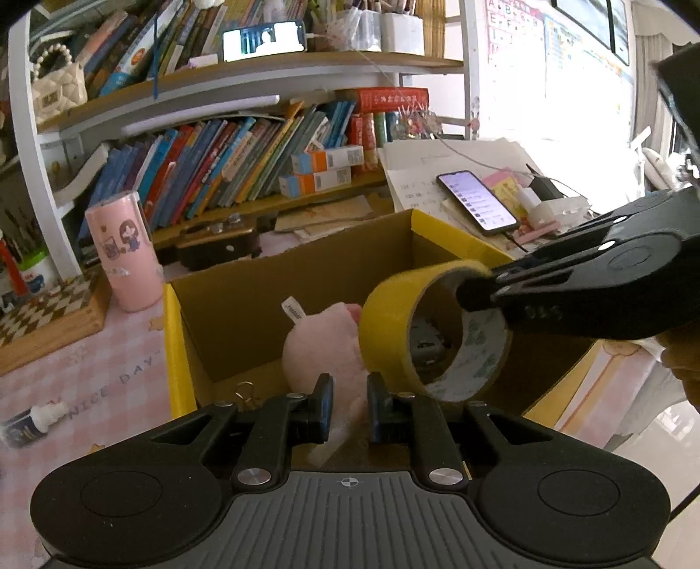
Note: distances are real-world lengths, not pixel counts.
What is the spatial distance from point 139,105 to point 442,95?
2.663 ft

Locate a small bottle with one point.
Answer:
[30, 420]

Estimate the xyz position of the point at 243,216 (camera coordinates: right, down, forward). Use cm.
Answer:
(-17.9, -14.2, 50.9)

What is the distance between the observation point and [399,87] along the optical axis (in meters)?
0.68

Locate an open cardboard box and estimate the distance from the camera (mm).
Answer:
(176, 341), 177 mm

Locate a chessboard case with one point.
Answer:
[48, 314]

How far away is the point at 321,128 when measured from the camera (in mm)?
622

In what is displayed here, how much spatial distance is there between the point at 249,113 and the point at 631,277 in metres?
0.65

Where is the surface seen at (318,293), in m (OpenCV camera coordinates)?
(-0.030, -0.008, 0.292)

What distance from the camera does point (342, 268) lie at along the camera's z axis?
293 millimetres

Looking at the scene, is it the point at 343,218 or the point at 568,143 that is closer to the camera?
the point at 343,218

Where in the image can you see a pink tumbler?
(124, 253)

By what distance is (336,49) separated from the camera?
1.568ft

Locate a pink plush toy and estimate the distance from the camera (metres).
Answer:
[320, 349], 0.225 metres

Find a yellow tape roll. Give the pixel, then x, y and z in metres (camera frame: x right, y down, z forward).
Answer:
[389, 324], at (0.019, 0.011, 0.161)

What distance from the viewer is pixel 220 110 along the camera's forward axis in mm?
488

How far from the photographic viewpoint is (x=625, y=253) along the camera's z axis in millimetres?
89

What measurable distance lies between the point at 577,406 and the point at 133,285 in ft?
1.77

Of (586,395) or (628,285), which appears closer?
(628,285)

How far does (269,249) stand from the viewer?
1.706 feet

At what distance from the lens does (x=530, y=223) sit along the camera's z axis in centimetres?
47.4

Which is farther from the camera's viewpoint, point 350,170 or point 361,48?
point 350,170

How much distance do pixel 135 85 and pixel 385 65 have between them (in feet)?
1.65
